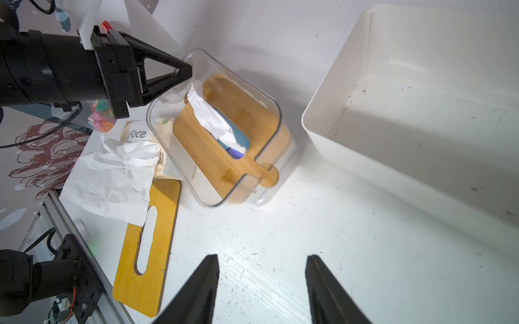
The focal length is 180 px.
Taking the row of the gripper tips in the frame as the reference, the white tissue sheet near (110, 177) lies above it.
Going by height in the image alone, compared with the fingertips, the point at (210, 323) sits lower.
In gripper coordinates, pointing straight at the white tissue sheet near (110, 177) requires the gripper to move down.
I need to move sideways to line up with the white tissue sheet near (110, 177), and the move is 0.243 m left.
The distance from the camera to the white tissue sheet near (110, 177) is 0.293 m.
